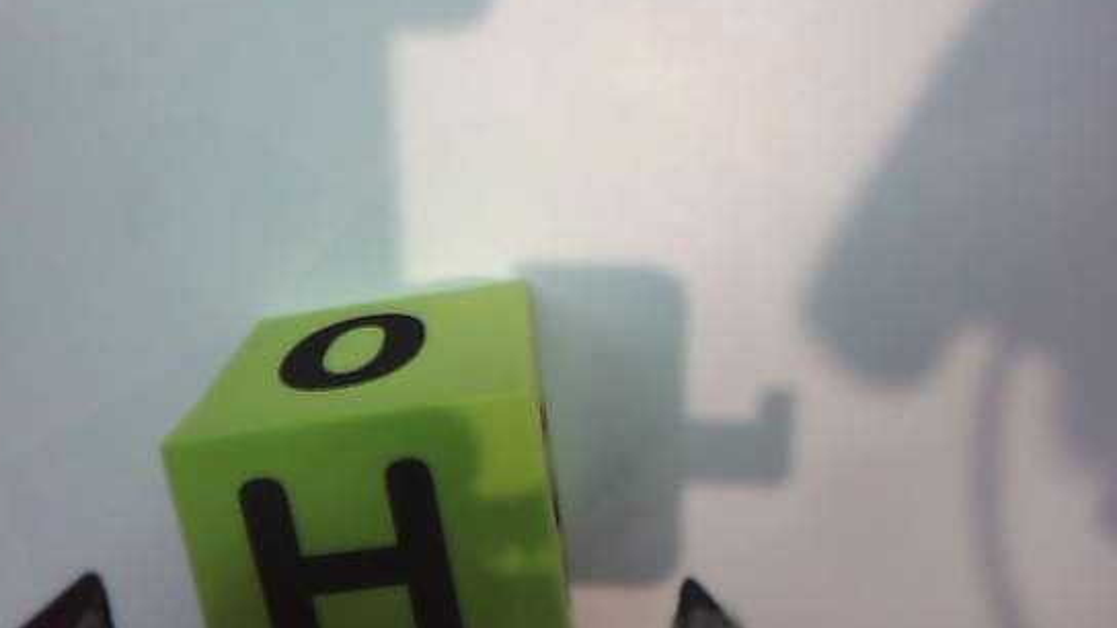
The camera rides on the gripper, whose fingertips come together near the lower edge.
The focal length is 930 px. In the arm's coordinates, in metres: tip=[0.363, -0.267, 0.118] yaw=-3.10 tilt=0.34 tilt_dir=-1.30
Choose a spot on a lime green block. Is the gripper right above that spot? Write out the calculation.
Lime green block: at (362, 475)
Where the gripper would land: (421, 501)
Error right in the picture ≈ -0.008 m
Error up in the picture ≈ 0.003 m
Picture right, in the arm's axes = (cos(yaw), sin(yaw)) = (cos(-3.10), sin(-3.10)) = (-0.999, -0.042)
Picture up, in the arm's axes = (-sin(yaw), cos(yaw)) = (0.042, -0.999)
Move = error right · picture right + error up · picture up = -0.008 · (-0.999, -0.042) + 0.003 · (0.042, -0.999) = (0.008, -0.003) m
Goal = tip + move = (0.363, -0.267) + (0.008, -0.003) = (0.371, -0.270) m
Length of the move = √(0.008² + (-0.003)²) = 0.009 m
Lined up (within 0.02 m)? 0.009 < 0.02, so yes
